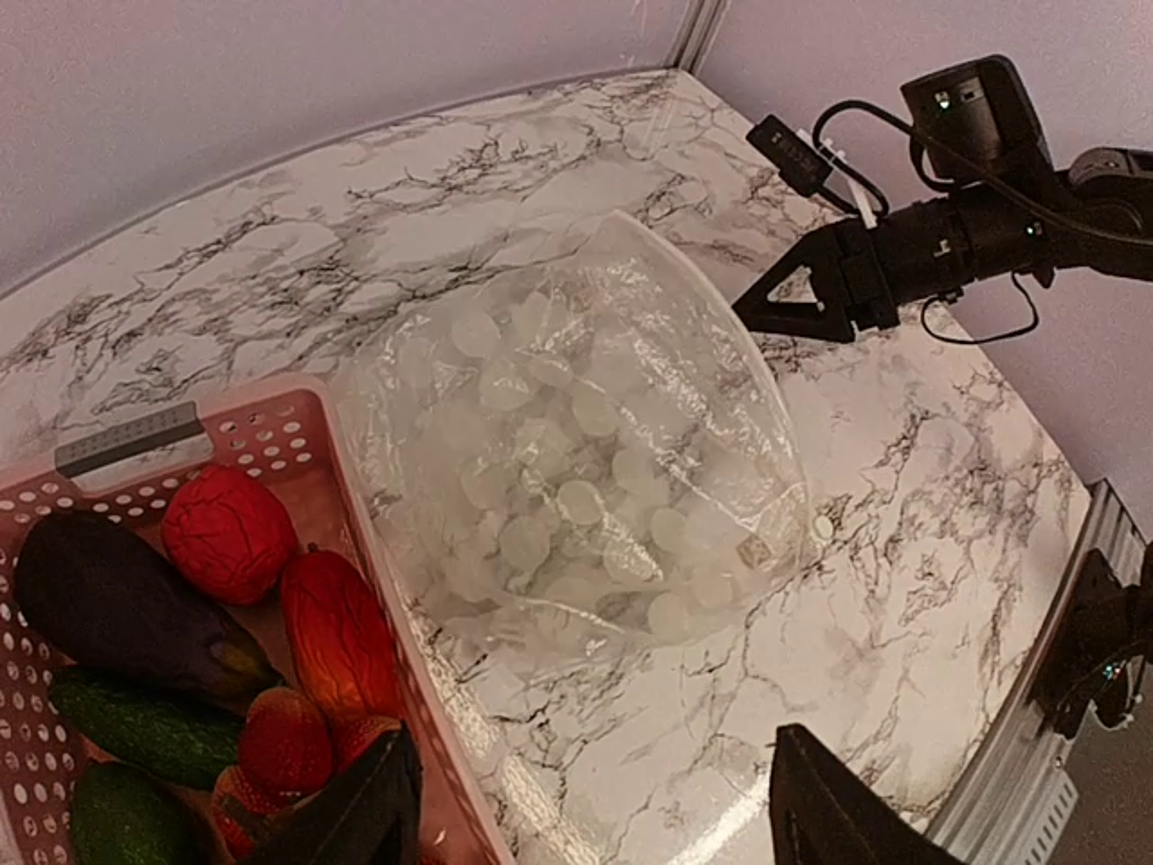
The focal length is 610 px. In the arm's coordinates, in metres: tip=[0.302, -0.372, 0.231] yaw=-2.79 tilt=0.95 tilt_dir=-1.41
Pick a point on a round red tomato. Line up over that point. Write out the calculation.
Round red tomato: at (224, 532)
Spot straight below the gripper: (488, 750)
Error right in the picture: about -0.131 m
Error up in the picture: about 0.084 m
Picture right, in the arm's axes = (cos(yaw), sin(yaw)) = (cos(-2.79), sin(-2.79)) = (-0.939, -0.344)
Picture up, in the arm's axes = (-sin(yaw), cos(yaw)) = (0.344, -0.939)
Move = error right * picture right + error up * picture up = -0.131 * (-0.939, -0.344) + 0.084 * (0.344, -0.939) = (0.152, -0.034) m
Target = tip + move = (0.302, -0.372) + (0.152, -0.034) = (0.454, -0.406) m
Distance to move = sqrt(0.152^2 + (-0.034)^2) = 0.156 m
Lined up already (within 0.02 m)? 0.156 >= 0.02, so no
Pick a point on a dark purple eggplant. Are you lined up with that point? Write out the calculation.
Dark purple eggplant: at (108, 604)
Spot straight below the gripper: (488, 750)
Error right in the picture: about -0.183 m
Error up in the picture: about 0.042 m
Picture right, in the arm's axes = (cos(yaw), sin(yaw)) = (cos(-2.79), sin(-2.79)) = (-0.939, -0.344)
Picture up, in the arm's axes = (-sin(yaw), cos(yaw)) = (0.344, -0.939)
Move = error right * picture right + error up * picture up = -0.183 * (-0.939, -0.344) + 0.042 * (0.344, -0.939) = (0.186, 0.024) m
Target = tip + move = (0.302, -0.372) + (0.186, 0.024) = (0.488, -0.348) m
Distance to move = sqrt(0.186^2 + 0.024^2) = 0.188 m
Lined up (within 0.02 m)? 0.188 >= 0.02, so no
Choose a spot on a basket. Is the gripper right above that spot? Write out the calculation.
Basket: at (271, 433)
Spot straight below the gripper: (488, 750)
Error right in the picture: about -0.121 m
Error up in the picture: about 0.140 m
Picture right, in the arm's axes = (cos(yaw), sin(yaw)) = (cos(-2.79), sin(-2.79)) = (-0.939, -0.344)
Picture up, in the arm's axes = (-sin(yaw), cos(yaw)) = (0.344, -0.939)
Move = error right * picture right + error up * picture up = -0.121 * (-0.939, -0.344) + 0.140 * (0.344, -0.939) = (0.162, -0.090) m
Target = tip + move = (0.302, -0.372) + (0.162, -0.090) = (0.464, -0.462) m
Distance to move = sqrt(0.162^2 + (-0.090)^2) = 0.185 m
Lined up (within 0.02 m)? 0.185 >= 0.02, so no
